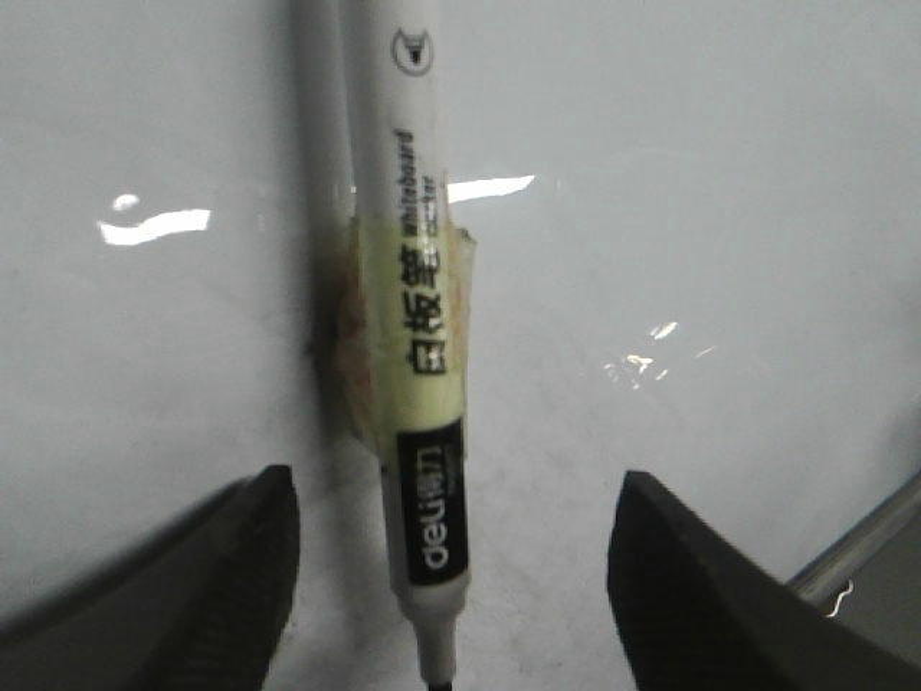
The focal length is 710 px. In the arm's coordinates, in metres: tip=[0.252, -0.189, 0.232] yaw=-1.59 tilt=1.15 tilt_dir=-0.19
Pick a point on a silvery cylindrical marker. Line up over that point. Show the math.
Silvery cylindrical marker: pixel (407, 238)
Spot straight below the gripper: (459, 518)
Offset right in the image ≈ -0.024 m
Offset up in the image ≈ 0.021 m
Image right, in the arm's axes = (cos(yaw), sin(yaw)) = (cos(-1.59), sin(-1.59)) = (-0.019, -1.000)
Image up, in the arm's axes = (-sin(yaw), cos(yaw)) = (1.000, -0.019)
Move = offset right × image right + offset up × image up = -0.024 × (-0.019, -1.000) + 0.021 × (1.000, -0.019) = (0.021, 0.024) m
Goal = tip + move = (0.252, -0.189) + (0.021, 0.024) = (0.273, -0.165) m
Length of the move = √(0.021² + 0.024²) = 0.032 m
Lined up already (within 0.02 m)? 0.032 ≥ 0.02, so no
